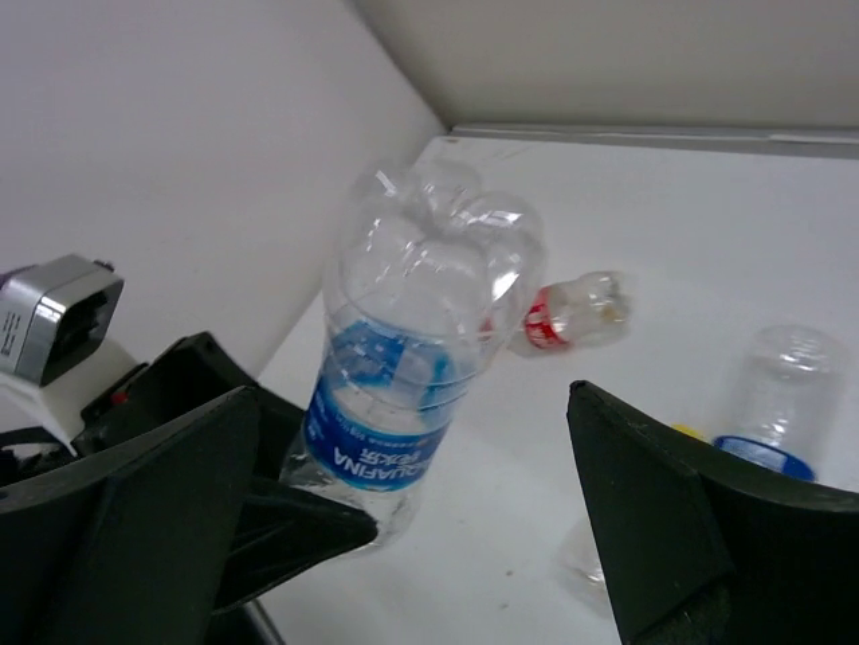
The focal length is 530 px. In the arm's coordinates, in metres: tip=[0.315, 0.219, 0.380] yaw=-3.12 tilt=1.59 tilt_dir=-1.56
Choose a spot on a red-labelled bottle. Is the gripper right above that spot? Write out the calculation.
Red-labelled bottle: at (572, 312)
Going straight down, the gripper lands at: (685, 627)
Error right in the picture: about -0.012 m
Error up in the picture: about 0.261 m
Picture right, in the arm's axes = (cos(yaw), sin(yaw)) = (cos(-3.12), sin(-3.12)) = (-1.000, -0.022)
Picture up, in the arm's axes = (-sin(yaw), cos(yaw)) = (0.022, -1.000)
Move = error right * picture right + error up * picture up = -0.012 * (-1.000, -0.022) + 0.261 * (0.022, -1.000) = (0.018, -0.261) m
Target = tip + move = (0.315, 0.219) + (0.018, -0.261) = (0.333, -0.042) m
Distance to move = sqrt(0.018^2 + (-0.261)^2) = 0.262 m
Lined up (within 0.02 m)? 0.262 >= 0.02, so no
